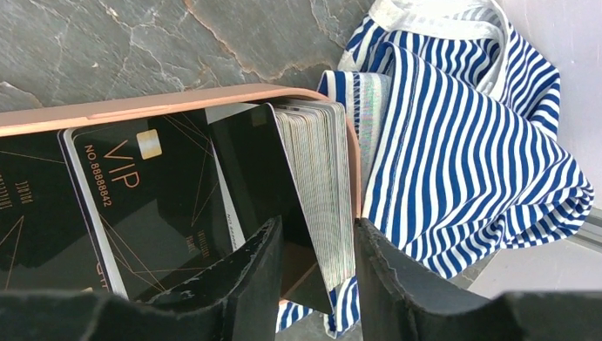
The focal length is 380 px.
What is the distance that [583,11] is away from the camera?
24.5 cm

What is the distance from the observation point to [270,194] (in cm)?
15.2

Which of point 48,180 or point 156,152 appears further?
point 156,152

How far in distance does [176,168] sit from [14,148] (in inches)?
2.17

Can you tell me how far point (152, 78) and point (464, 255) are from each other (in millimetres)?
233

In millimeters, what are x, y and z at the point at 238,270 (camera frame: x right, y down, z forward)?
(-15, 24, 90)

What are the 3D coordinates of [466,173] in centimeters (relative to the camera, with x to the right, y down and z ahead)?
(10.2, 0.2, 22.6)

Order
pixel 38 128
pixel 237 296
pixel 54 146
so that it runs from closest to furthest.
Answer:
pixel 237 296 < pixel 38 128 < pixel 54 146

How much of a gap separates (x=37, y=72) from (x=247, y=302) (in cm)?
13.0

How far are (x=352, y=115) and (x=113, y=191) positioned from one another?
11.2cm

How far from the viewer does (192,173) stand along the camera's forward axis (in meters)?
0.171

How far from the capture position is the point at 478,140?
0.231 metres

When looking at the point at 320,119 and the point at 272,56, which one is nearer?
the point at 320,119

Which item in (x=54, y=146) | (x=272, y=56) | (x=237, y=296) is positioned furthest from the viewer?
(x=272, y=56)

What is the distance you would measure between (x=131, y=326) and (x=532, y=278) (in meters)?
0.401

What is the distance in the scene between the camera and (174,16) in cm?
16.7

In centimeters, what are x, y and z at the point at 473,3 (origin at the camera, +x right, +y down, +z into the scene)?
(11.2, -10.8, 24.0)

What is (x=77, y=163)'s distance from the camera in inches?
5.64

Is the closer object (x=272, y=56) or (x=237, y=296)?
(x=237, y=296)

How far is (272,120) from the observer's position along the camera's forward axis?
0.133m

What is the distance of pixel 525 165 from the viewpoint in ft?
0.793

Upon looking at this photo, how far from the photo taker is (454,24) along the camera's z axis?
24.1 cm

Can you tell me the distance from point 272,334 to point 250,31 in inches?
5.37
